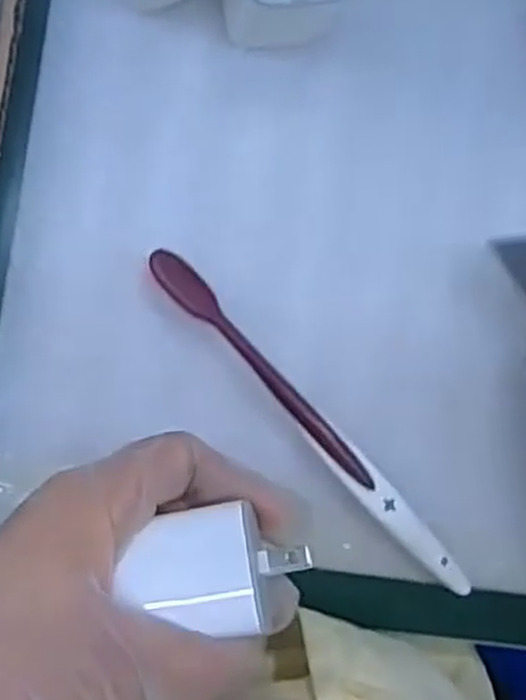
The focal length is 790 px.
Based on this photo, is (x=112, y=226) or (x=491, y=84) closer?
(x=112, y=226)

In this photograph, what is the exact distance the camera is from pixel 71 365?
0.305m

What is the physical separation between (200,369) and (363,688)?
12.9 cm

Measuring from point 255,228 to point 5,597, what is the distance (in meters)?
0.165

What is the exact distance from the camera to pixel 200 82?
308 mm

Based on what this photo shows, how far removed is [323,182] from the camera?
32.3cm

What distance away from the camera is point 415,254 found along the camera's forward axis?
33.3 cm

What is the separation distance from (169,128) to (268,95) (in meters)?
0.043

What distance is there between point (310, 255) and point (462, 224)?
2.63 inches

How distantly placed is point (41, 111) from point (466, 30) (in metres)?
0.179

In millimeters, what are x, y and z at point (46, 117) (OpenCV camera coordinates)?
(-83, -89, 299)

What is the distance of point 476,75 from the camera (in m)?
0.334

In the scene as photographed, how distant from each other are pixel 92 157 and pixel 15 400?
0.321ft

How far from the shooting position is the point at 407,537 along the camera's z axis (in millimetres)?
327

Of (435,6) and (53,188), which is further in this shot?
(435,6)

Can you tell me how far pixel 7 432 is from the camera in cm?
30.3

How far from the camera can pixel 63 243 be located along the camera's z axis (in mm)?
301

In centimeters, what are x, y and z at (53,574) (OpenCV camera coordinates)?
(-6.1, 6.5, 23.0)

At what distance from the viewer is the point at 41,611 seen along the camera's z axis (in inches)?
8.82

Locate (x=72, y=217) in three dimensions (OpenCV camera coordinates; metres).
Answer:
(-0.073, -0.051, 0.300)
